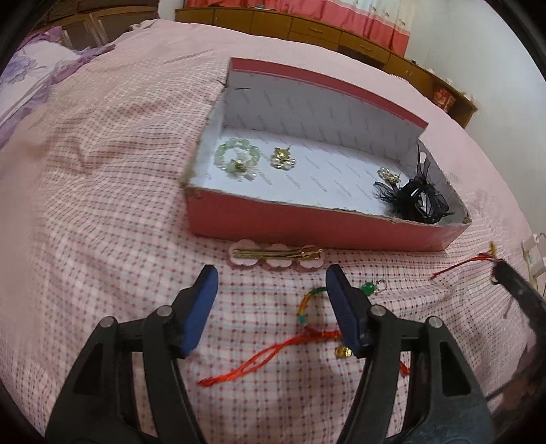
**Question:** Compute the depth of point 220,181 in camera coordinates.
**Answer:** 0.173 m

**Question:** Check whether the distance from the camera to point 299,397 is below 0.07 m.
**Answer:** no

**Question:** Is point 171,259 in front of point 122,113, as seen from the camera?
**Answer:** yes

